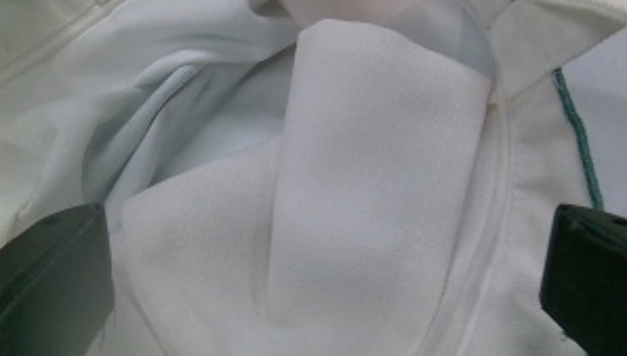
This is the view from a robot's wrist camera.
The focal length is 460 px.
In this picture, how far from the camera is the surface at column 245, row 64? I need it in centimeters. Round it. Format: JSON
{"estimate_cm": 24}
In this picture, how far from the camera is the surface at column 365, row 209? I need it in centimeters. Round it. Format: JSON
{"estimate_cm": 14}
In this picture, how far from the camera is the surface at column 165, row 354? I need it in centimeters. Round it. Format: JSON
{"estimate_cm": 12}
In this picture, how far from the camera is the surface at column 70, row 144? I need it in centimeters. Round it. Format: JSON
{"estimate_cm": 17}
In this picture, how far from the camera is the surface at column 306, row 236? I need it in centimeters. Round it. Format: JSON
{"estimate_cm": 14}
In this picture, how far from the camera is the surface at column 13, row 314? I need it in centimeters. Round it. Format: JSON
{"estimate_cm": 6}
